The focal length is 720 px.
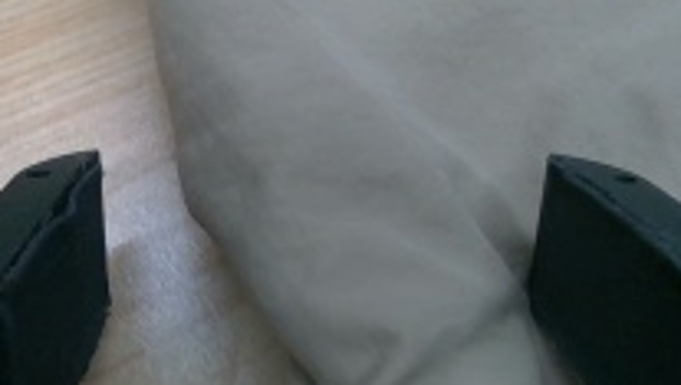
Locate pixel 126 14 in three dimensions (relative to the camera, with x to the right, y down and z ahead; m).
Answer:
(-0.040, -0.033, 0.128)

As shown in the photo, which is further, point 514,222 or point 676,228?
point 514,222

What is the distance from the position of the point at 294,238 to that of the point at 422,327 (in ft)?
0.06

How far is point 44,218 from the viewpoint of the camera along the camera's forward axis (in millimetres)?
74

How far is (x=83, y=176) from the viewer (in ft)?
0.28

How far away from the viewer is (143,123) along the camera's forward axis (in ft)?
0.39

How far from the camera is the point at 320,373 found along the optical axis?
3.36 inches

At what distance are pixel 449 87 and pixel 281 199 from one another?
36 millimetres

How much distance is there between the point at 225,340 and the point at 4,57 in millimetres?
65

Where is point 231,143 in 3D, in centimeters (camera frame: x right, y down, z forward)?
(-1.5, -0.7, 9.3)

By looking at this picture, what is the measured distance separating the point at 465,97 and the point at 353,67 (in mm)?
19

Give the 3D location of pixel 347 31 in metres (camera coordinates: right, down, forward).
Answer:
(0.001, -0.026, 0.113)

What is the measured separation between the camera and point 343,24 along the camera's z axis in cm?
11.4

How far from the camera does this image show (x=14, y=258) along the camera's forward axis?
6.6 centimetres

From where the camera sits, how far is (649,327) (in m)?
0.08

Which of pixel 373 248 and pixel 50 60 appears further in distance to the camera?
pixel 50 60

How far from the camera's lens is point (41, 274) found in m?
0.07

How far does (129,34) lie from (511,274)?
0.254 ft

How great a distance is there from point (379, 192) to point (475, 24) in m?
0.04

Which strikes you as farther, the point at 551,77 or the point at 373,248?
the point at 551,77

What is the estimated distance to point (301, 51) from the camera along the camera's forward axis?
10.1cm
